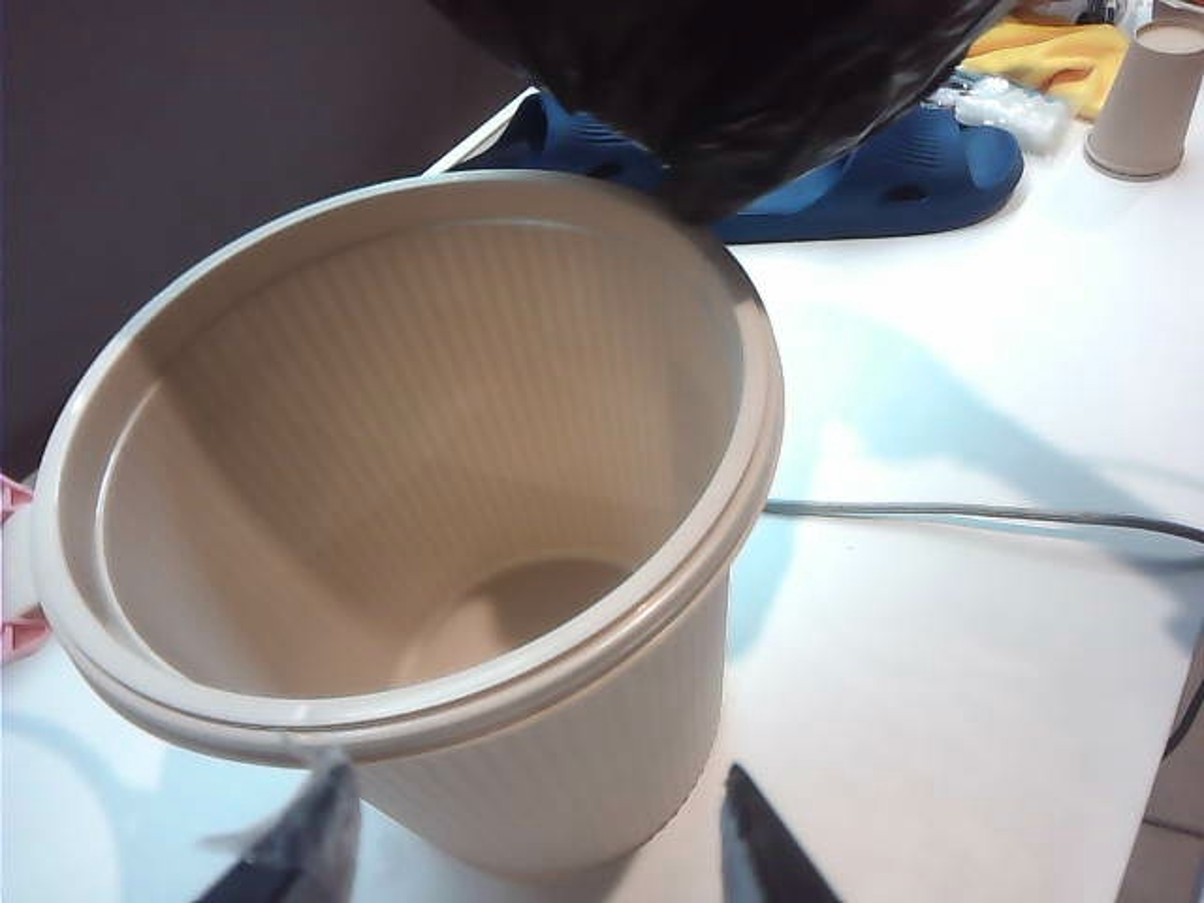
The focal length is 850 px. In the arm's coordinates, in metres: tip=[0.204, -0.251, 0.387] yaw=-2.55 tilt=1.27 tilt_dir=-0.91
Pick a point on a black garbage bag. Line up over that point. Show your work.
Black garbage bag: at (734, 78)
Going straight down, the gripper lands: below the picture
Error right in the picture ≈ 0.037 m
Error up in the picture ≈ 0.231 m
Picture right, in the arm's axes = (cos(yaw), sin(yaw)) = (cos(-2.55), sin(-2.55)) = (-0.830, -0.558)
Picture up, in the arm's axes = (-sin(yaw), cos(yaw)) = (0.558, -0.830)
Move = error right * picture right + error up * picture up = 0.037 * (-0.830, -0.558) + 0.231 * (0.558, -0.830) = (0.098, -0.212) m
Target = tip + move = (0.204, -0.251) + (0.098, -0.212) = (0.302, -0.463) m
Distance to move = sqrt(0.098^2 + (-0.212)^2) = 0.234 m
Lined up to begin with (within 0.02 m)? 0.234 >= 0.02, so no
